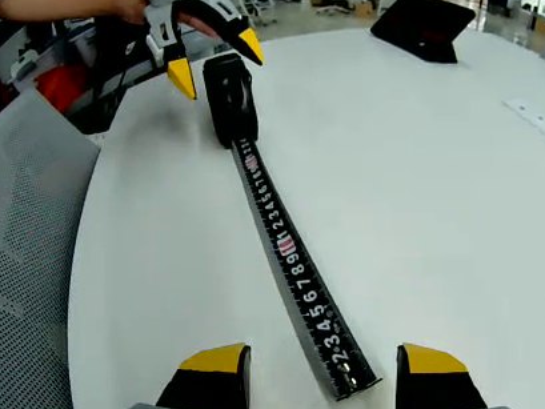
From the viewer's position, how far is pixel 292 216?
21.5 cm

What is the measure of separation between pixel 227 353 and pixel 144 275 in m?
0.134

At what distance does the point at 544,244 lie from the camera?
14.9cm

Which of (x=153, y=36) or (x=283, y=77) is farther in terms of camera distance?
(x=283, y=77)

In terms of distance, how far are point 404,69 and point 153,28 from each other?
36.1 centimetres

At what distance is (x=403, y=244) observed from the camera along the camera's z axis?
181 millimetres

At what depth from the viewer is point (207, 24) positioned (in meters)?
0.292

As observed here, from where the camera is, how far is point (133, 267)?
0.684 ft

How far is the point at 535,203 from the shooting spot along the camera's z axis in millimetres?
176

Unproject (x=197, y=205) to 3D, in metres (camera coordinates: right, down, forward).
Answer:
(-0.065, 0.001, 0.241)

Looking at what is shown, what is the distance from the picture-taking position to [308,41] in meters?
0.512

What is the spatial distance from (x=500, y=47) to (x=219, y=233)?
81.0 centimetres

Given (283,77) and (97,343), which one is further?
(283,77)

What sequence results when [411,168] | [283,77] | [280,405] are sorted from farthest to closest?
[283,77], [411,168], [280,405]

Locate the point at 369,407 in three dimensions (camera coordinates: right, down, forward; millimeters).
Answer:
(47, 110, 117)

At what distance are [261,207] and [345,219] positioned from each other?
0.064 m

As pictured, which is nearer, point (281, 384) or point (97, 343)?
point (281, 384)

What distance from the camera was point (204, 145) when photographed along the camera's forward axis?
0.990ft

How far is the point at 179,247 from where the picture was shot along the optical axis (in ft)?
0.703

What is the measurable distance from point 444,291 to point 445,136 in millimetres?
179

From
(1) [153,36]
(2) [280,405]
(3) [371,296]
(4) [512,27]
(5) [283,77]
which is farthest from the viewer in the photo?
(4) [512,27]

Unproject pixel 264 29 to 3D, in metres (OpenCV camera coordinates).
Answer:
(-0.186, -2.138, 3.013)

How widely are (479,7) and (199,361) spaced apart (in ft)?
19.367
